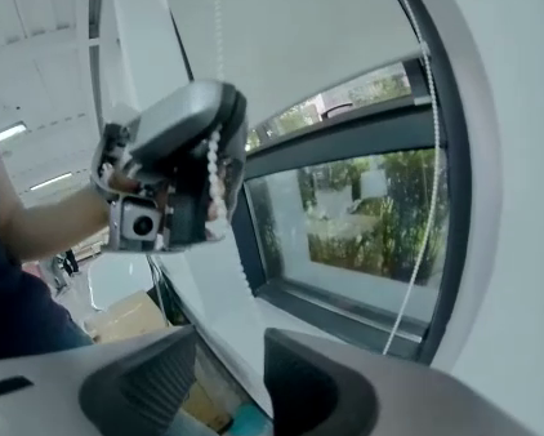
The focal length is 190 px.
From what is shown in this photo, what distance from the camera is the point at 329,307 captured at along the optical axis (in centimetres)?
75.5

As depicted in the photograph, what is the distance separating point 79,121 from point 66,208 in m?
3.88

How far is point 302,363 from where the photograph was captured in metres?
0.07

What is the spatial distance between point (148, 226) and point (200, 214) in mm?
47

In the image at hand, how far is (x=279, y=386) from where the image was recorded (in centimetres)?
8.3

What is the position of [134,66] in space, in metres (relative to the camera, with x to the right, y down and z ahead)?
(-0.484, -0.602, 0.524)

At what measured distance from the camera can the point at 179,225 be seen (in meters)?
0.16

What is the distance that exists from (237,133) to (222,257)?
777 mm

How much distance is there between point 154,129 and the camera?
95 millimetres

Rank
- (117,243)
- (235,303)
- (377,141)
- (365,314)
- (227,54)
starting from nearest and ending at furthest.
(117,243) < (377,141) < (227,54) < (365,314) < (235,303)

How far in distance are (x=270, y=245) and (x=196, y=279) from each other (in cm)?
41.9

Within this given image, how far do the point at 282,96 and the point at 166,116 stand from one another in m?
0.48

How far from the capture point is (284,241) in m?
1.02

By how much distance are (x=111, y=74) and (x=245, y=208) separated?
168.6 cm

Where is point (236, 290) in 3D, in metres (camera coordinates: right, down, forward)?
(-0.162, 0.350, 0.880)

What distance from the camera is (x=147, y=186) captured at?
0.496 feet

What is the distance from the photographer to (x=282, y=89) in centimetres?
47.2

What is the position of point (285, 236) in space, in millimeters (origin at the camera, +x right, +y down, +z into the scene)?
(71, 97, 1018)

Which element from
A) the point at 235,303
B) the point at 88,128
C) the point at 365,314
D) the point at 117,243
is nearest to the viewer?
the point at 117,243

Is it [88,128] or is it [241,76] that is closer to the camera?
[241,76]

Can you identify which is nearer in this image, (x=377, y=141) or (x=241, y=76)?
(x=377, y=141)

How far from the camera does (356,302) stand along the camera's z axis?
0.74 metres

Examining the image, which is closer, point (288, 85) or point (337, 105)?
point (288, 85)
